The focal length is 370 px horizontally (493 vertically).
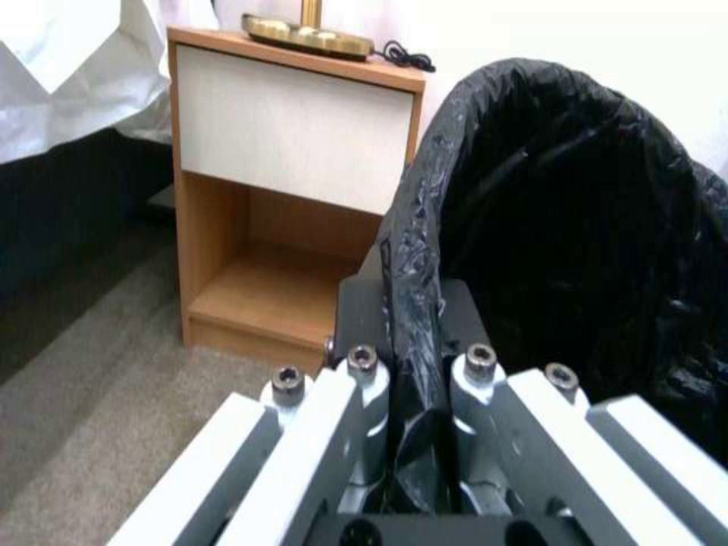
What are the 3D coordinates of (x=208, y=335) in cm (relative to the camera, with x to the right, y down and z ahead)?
(-30.8, 9.5, 73.1)

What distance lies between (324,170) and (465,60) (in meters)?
0.50

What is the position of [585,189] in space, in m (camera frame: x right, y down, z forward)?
(0.119, -0.033, 0.196)

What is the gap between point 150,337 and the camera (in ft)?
2.40

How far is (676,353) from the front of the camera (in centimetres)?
20.1

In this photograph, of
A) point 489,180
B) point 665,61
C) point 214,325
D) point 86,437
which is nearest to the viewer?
point 489,180

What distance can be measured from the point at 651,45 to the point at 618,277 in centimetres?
89.6

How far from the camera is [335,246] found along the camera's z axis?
97.2 centimetres

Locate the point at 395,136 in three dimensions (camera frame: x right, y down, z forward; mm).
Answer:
(48, -155, 559)

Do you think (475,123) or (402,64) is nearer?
(475,123)

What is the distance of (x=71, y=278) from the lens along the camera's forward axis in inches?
32.37

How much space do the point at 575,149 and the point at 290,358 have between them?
619mm

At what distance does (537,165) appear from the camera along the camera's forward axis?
187 mm

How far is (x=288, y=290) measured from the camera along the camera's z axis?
2.680ft

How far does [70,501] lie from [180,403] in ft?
0.58

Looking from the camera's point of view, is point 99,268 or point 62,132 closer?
point 62,132

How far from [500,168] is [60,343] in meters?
0.82

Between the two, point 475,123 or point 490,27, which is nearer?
point 475,123

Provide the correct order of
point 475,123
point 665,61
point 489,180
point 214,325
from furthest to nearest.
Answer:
point 665,61 > point 214,325 > point 489,180 > point 475,123

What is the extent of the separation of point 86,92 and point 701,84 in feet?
3.92

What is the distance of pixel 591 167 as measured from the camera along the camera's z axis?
19.0cm

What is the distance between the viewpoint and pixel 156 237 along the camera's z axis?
101.4cm

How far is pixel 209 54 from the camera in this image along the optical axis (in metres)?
0.55
